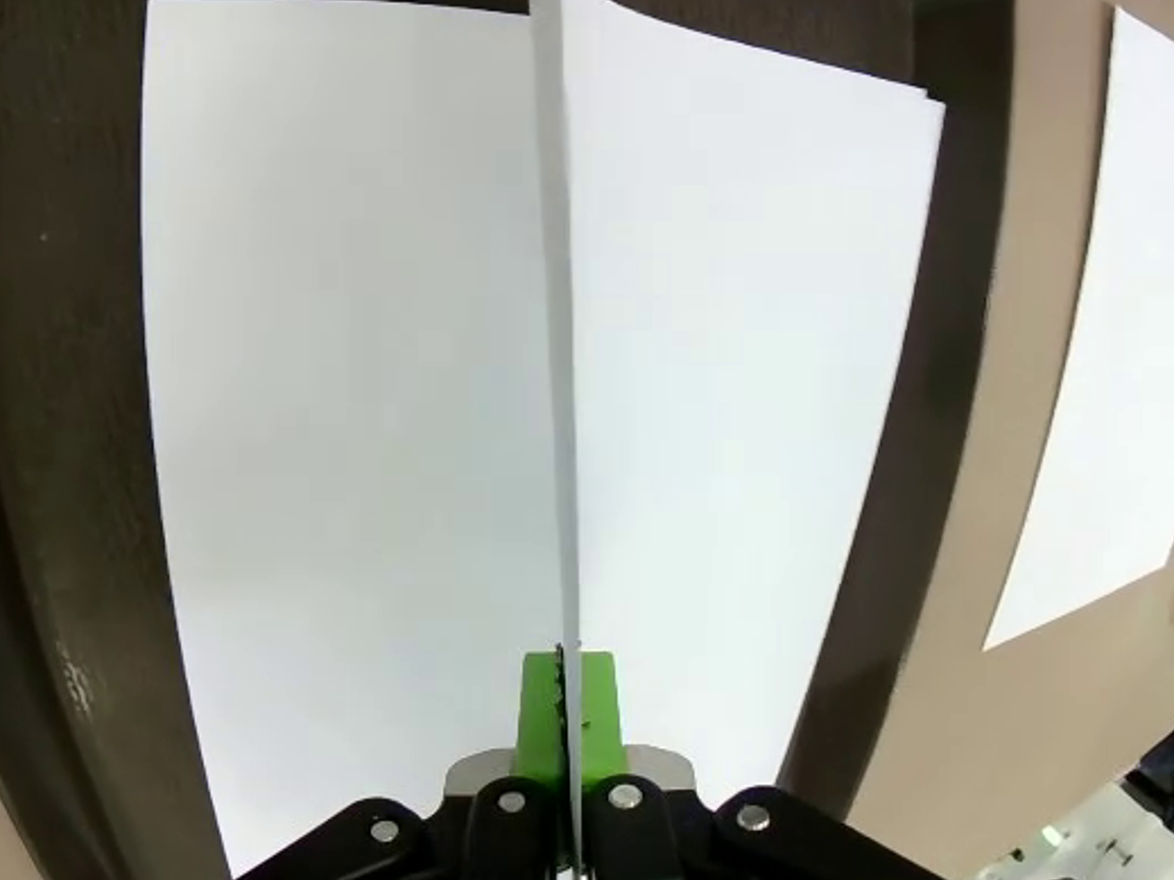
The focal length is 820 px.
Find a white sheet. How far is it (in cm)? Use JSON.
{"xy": [349, 297], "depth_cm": 17.5}
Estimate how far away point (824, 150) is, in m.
0.20
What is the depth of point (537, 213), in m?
0.18
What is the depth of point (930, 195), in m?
0.22
